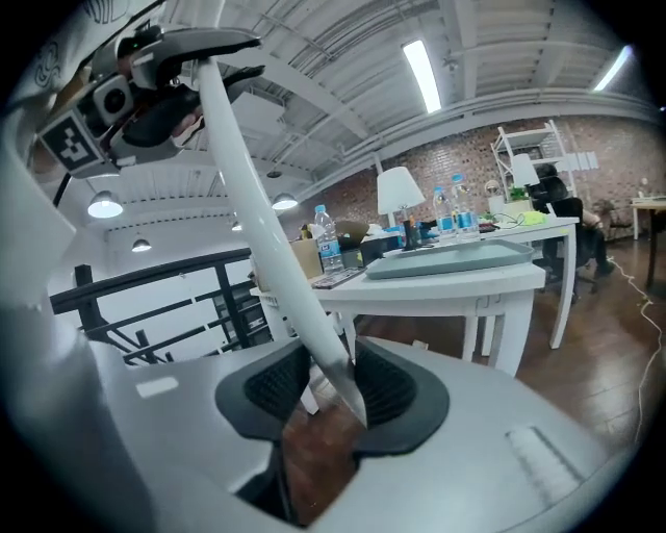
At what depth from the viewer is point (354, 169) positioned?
3.173 metres

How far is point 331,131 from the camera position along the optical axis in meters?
2.339

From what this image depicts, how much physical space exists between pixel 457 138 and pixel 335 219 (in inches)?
118.93

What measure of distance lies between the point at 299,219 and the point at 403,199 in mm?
4339

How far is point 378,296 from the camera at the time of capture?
0.883 ft

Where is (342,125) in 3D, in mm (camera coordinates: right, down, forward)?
(171, -2363, 2224)

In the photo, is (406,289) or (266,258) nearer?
(266,258)

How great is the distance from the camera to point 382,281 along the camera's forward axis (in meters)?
0.303

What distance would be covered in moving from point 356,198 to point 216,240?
475.1 cm

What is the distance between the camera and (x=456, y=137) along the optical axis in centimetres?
186.1

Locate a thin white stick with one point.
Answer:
(260, 208)

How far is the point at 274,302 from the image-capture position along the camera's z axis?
0.560m

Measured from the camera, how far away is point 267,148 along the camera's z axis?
8.111 feet

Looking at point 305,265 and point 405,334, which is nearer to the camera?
point 305,265

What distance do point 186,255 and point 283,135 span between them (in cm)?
457.4

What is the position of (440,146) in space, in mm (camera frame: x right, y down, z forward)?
(1881, -2027, 2070)

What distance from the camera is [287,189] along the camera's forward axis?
451.4 centimetres

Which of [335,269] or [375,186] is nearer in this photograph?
[335,269]
